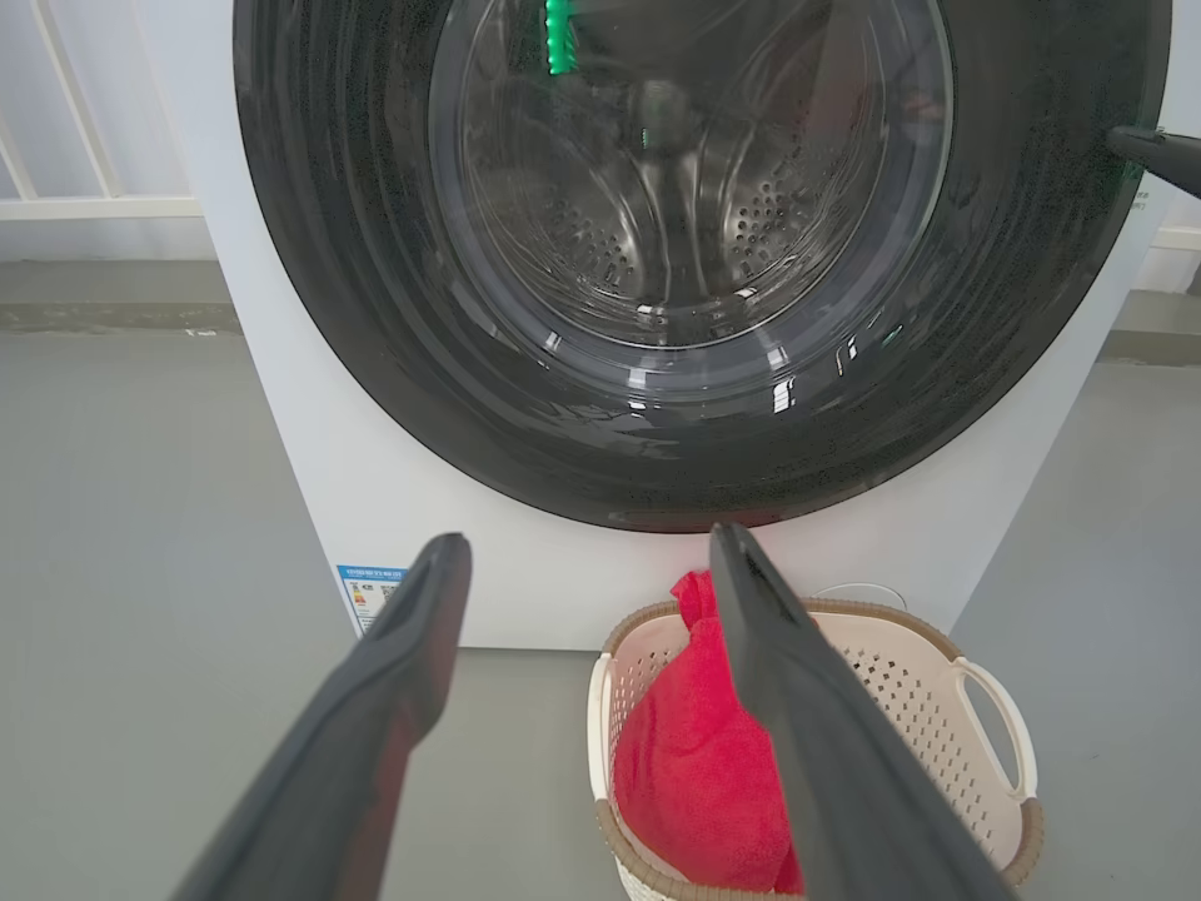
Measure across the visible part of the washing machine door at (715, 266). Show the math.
True size: about 43.4 cm
Edges: (284, 266), (1102, 266)
Apparent size = 1102 - 284 = 818 px
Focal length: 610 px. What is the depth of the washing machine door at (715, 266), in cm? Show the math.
Depth = focal length * true size / apparent size = 610 * 43.4 / 818 = 32.4 cm
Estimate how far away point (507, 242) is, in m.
0.38
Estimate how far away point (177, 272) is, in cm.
114.4
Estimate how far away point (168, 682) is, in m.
0.55
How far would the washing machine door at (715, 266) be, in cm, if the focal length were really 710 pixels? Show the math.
Depth = focal length * true size / apparent size = 710 * 43.4 / 818 = 37.7 cm
